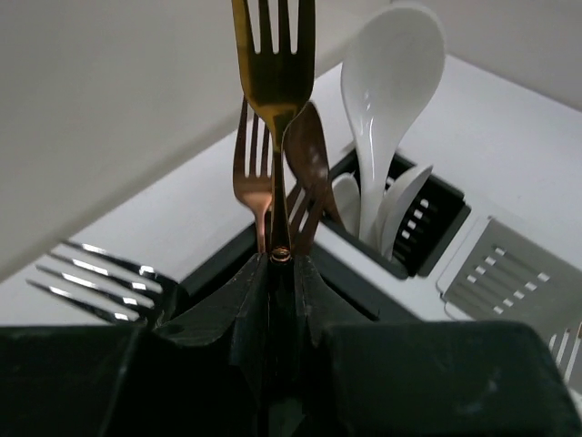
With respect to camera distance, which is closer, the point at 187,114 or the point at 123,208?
the point at 123,208

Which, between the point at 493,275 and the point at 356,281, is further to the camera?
the point at 493,275

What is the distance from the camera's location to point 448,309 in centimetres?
18.0

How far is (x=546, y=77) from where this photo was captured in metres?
0.58

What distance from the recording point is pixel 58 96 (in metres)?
0.25

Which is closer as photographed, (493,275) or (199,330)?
(199,330)

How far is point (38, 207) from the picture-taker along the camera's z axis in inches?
11.40

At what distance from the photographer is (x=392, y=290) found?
18.3 centimetres

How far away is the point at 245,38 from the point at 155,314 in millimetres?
112

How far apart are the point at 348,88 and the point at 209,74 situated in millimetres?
208

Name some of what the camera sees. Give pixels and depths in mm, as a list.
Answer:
- gold fork [273, 64]: 110 mm

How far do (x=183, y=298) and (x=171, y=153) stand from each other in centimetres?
26.7

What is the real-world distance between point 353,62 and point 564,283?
7.37 inches

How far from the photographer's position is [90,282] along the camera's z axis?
298 millimetres

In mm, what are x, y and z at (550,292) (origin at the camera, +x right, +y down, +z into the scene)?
(167, 45, 229)

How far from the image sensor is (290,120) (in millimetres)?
118

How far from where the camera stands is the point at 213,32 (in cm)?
34.1

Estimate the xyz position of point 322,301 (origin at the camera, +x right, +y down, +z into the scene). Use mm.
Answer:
(7, 20, 92)
